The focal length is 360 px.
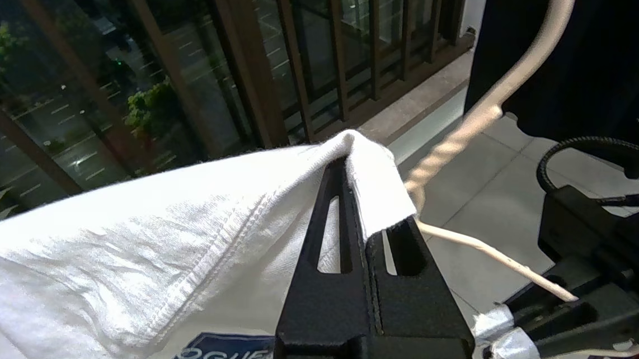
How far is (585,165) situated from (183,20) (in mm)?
1325

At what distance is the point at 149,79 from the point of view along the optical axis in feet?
2.273

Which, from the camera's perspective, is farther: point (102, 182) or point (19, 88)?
point (102, 182)

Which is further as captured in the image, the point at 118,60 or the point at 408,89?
the point at 408,89

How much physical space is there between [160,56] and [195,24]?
0.307 ft

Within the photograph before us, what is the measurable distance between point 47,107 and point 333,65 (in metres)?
0.626

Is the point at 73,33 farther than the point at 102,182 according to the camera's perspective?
No

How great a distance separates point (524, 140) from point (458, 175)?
1.010ft

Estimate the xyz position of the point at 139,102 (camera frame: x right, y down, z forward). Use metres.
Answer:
(-0.347, -0.149, 0.704)

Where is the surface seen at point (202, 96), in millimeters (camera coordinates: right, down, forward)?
(-250, -178, 783)

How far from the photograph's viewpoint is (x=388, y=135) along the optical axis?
1.101 metres

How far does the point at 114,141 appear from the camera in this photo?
71.5 cm

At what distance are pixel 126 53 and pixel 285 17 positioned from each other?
0.325 m

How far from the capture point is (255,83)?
81.7 centimetres

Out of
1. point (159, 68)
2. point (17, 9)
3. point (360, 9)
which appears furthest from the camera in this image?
point (360, 9)

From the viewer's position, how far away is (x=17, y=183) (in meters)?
0.660

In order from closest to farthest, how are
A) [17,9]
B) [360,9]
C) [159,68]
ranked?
[17,9] < [159,68] < [360,9]

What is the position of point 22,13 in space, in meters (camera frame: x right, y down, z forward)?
(-0.426, -0.238, 0.525)

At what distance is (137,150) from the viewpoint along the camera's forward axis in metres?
0.744

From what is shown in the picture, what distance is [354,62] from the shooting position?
101.3 centimetres

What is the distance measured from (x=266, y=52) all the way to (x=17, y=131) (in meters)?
0.471

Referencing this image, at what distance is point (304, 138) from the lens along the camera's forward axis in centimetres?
102.9

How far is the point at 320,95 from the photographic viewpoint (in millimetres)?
994
